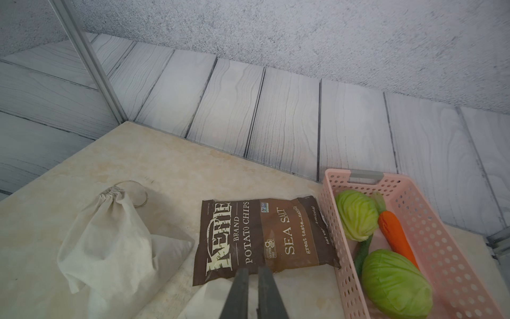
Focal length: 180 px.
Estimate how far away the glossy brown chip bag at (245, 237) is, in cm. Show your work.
Actual span ≈ 26.1 cm
Opposite edges: (198, 243), (326, 227)
Apparent span = √((326 - 198)² + (243 - 227)²) = 129 px
Depth = focal length · actual span / apparent span = 180 · 26.1 / 129 = 36.4 cm
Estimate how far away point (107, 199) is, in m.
0.305
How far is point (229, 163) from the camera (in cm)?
51.4
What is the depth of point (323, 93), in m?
0.604
